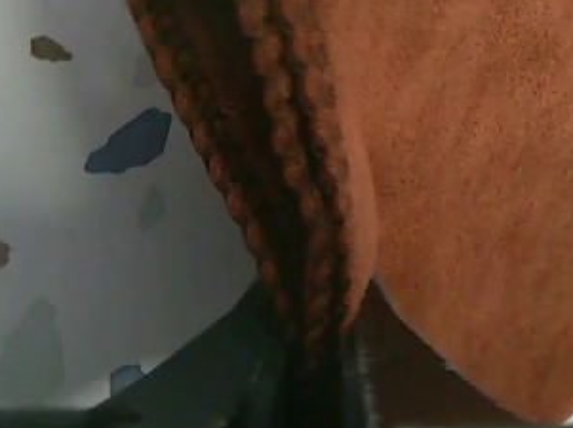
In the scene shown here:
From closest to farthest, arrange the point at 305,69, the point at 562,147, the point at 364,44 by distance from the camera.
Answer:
the point at 305,69 < the point at 364,44 < the point at 562,147

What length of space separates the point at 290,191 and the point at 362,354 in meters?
0.025

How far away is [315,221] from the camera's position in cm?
10.3

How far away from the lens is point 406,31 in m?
0.129

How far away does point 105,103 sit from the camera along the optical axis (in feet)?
0.394

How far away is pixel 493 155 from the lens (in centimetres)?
16.9

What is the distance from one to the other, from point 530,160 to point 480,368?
0.061m

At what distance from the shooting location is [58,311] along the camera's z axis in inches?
5.19

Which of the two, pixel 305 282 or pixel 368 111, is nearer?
pixel 305 282

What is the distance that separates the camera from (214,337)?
102 millimetres

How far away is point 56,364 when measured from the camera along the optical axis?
0.136 metres

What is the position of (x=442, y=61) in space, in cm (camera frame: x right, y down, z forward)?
(3.0, -3.0, 14.1)

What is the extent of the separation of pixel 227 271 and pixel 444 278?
0.055 meters

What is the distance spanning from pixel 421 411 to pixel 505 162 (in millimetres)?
110

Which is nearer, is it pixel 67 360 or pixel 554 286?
pixel 67 360

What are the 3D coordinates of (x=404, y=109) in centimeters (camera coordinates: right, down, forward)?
(2.3, -2.0, 14.0)

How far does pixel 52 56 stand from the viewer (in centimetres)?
11.2

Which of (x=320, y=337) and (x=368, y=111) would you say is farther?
(x=368, y=111)

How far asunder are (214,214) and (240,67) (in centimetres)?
4.6

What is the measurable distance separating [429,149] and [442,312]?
0.160ft

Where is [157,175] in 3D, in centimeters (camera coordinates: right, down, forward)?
(-2.2, -0.7, 13.2)

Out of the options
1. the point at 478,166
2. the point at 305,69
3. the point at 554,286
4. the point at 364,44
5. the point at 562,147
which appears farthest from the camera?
the point at 554,286

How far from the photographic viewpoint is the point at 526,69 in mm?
162
